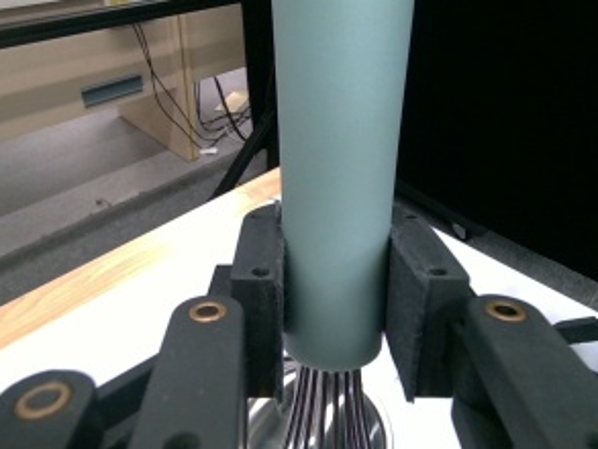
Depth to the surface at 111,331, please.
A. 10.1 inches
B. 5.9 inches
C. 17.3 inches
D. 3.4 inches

C. 17.3 inches

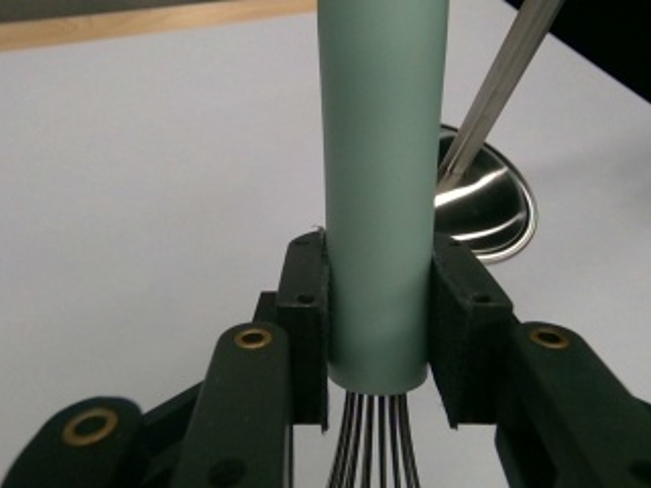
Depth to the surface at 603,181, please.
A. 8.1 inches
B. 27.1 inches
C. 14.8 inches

C. 14.8 inches

